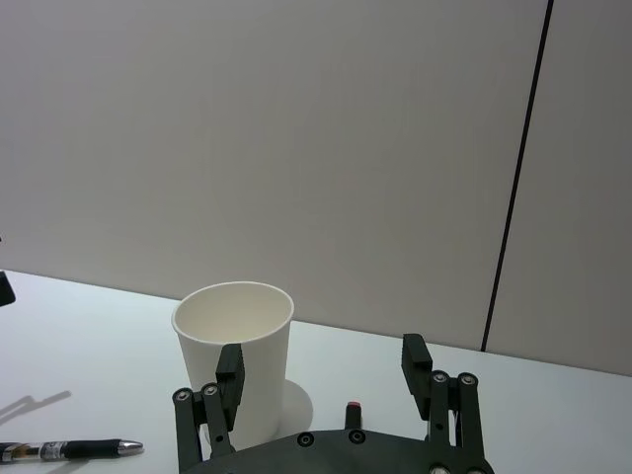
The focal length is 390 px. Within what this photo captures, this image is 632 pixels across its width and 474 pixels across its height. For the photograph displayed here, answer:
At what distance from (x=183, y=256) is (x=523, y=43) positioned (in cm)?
42.5

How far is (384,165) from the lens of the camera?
0.386 m

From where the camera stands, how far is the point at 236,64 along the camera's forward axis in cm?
39.3

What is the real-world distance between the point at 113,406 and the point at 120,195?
259mm

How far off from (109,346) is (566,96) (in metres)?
0.505

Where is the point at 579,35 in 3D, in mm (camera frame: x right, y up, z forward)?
(210, 160, 305)

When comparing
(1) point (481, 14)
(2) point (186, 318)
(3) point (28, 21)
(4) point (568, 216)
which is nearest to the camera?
(2) point (186, 318)

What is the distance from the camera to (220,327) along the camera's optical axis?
1.039 ft

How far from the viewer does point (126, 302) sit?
504mm

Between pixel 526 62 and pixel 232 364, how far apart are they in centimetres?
33.4

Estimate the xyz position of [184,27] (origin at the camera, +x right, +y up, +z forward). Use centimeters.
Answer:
(-13.2, 21.5, 39.4)

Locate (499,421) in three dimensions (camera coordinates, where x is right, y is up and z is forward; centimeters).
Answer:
(16.2, -16.0, 33.6)

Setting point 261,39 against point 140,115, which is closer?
point 261,39

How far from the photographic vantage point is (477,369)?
39.4cm

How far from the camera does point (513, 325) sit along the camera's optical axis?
0.402m

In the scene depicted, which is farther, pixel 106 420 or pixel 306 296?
pixel 306 296

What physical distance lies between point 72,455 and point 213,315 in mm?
143

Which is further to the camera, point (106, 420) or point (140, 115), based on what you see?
point (140, 115)

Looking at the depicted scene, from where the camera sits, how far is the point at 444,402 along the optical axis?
0.133 metres

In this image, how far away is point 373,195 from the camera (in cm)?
39.9

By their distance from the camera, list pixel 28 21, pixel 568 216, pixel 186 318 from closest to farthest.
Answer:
pixel 186 318 → pixel 568 216 → pixel 28 21

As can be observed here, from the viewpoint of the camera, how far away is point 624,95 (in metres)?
0.309

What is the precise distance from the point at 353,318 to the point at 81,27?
445 millimetres
